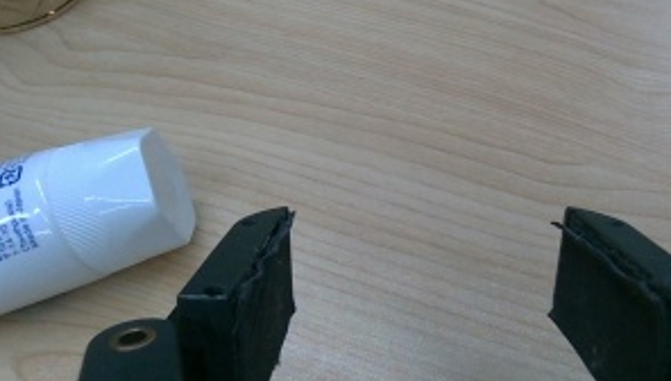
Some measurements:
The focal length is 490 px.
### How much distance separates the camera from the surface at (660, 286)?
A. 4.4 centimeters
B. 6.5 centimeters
B

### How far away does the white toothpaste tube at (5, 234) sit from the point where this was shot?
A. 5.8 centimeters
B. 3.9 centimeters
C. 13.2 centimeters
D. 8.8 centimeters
C

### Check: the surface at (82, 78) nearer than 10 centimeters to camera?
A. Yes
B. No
B

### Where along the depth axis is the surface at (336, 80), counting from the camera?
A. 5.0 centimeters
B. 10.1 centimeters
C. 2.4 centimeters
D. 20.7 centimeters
D

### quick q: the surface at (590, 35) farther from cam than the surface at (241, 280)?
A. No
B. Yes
B

